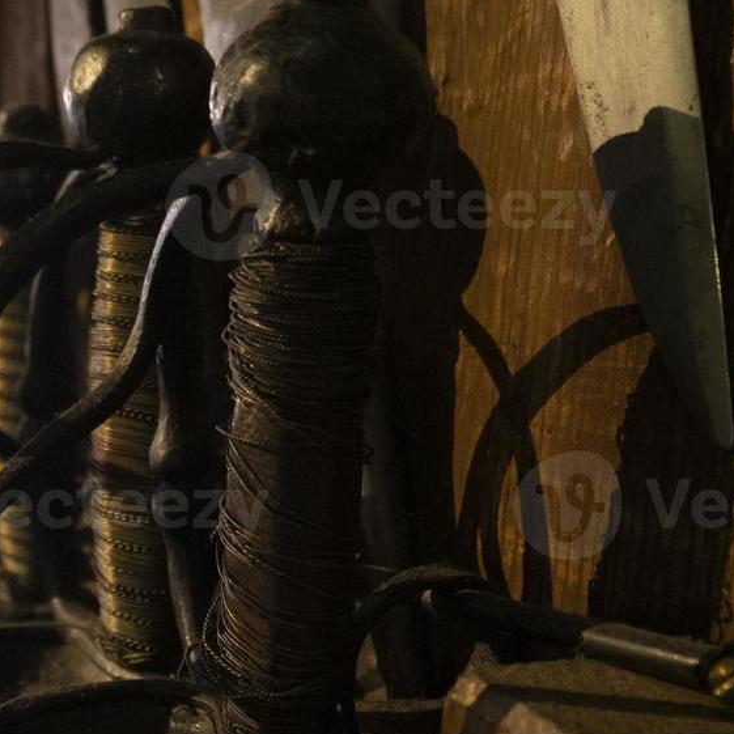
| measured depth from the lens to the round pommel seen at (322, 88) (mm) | 346 |
